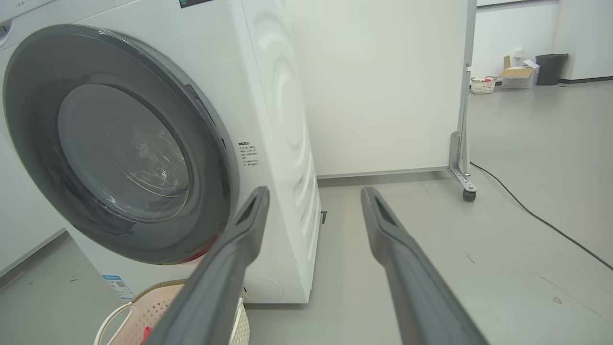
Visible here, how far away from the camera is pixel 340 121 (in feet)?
3.379

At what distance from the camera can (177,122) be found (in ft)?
1.242

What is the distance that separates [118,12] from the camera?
322 mm

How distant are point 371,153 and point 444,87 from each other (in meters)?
0.375

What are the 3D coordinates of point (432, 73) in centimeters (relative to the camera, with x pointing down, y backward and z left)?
(-44.7, -87.1, -48.1)

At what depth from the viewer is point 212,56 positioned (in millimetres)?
353

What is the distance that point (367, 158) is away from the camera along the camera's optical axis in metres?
1.105

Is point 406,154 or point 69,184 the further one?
point 406,154

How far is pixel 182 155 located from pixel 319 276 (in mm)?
532

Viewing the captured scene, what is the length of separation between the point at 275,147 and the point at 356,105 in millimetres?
648

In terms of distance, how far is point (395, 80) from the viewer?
910 mm

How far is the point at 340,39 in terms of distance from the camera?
864 millimetres

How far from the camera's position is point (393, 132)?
1021mm

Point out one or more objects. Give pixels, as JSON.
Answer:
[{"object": "small basket", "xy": [483, 85]}, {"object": "black cable", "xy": [541, 220]}]

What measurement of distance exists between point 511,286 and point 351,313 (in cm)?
42.6

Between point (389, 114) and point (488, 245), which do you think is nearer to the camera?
point (488, 245)

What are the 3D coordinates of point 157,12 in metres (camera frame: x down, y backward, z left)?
(-0.255, -0.323, 0.210)

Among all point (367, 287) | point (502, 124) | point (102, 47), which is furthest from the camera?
point (502, 124)
